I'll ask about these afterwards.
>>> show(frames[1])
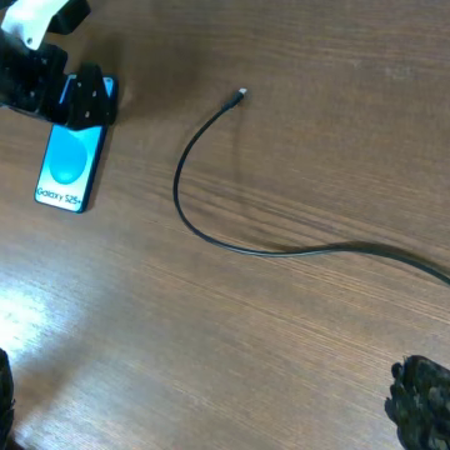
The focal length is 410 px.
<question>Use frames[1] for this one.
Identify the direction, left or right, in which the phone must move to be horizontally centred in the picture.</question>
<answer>Right</answer>
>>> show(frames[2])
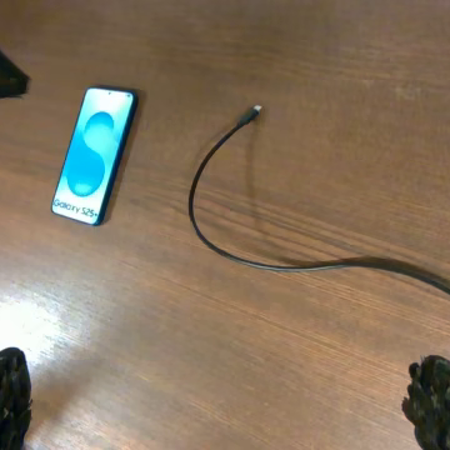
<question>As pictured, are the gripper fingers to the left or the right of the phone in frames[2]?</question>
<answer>Right</answer>
